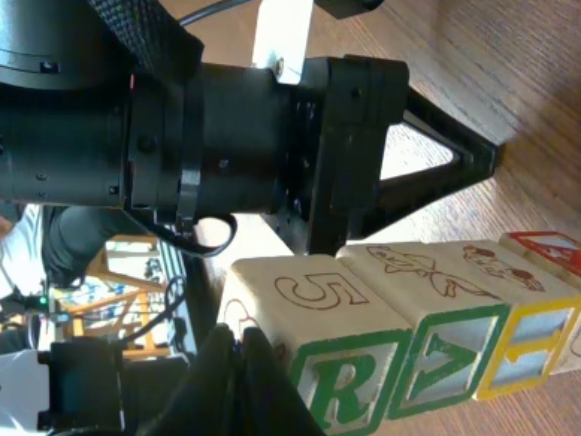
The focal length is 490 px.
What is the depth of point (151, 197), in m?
0.17
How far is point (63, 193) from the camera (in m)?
0.16
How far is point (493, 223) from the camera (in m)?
0.22
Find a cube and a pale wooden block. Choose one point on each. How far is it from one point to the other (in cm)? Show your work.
Cube: pixel (456, 314), depth ≈ 10.5 cm
Pale wooden block: pixel (339, 336), depth ≈ 9.3 cm
Gap in the image plane ≈ 2.8 cm
Depth gap = 10.5 − 9.3 = 1.2 cm
Straight-line distance = √(gap in the image plane² + depth gap²) = √(2.8² + 1.2²) = 3.0 cm
